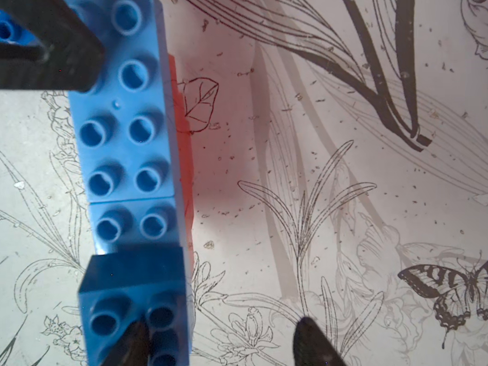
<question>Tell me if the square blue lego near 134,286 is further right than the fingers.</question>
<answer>no</answer>
